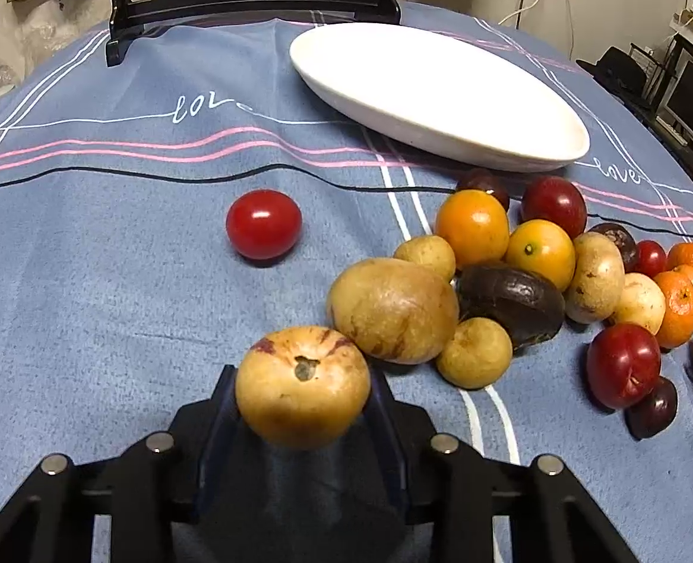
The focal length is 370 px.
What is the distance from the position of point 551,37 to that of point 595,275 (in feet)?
4.480

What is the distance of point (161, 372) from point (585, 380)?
185mm

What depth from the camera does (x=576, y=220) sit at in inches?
6.75

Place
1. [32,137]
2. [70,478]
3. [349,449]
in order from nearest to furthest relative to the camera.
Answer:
[70,478]
[349,449]
[32,137]

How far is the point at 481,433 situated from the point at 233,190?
0.160 metres

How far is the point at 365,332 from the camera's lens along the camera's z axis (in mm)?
112

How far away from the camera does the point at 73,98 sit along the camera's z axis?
224 millimetres

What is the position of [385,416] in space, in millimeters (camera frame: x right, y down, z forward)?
(11, 36, 93)

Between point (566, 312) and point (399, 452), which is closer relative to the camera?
point (399, 452)

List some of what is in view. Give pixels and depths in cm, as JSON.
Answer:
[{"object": "empty white oval dish", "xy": [437, 91], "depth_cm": 28.3}, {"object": "lone red tomato", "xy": [263, 223], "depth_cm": 14.2}, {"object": "yellow-brown round fruit", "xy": [301, 385], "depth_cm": 9.7}]

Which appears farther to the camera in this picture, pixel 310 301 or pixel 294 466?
pixel 310 301

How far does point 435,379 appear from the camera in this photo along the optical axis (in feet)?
0.433

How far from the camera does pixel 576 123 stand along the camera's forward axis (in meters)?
0.253

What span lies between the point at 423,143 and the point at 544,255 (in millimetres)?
95

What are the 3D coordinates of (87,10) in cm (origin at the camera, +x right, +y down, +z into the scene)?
(-75.4, -84.6, 66.3)

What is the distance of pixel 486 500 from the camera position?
60 millimetres

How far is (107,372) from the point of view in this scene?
111mm

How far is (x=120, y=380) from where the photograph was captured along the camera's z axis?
0.363 ft
